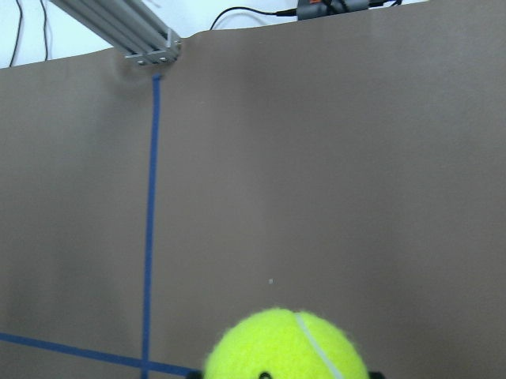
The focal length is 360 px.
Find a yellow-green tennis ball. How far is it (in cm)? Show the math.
Location: (278, 343)
Endpoints: (218, 343), (351, 343)
Size in pixels = 351 - 218 = 133 px
True size ≈ 5.0 cm
Distance = focal length × true size / size in pixels = 360 × 5.0 / 133 = 13.5 cm
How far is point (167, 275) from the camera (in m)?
0.429
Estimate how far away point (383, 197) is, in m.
0.360
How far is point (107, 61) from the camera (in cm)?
50.3
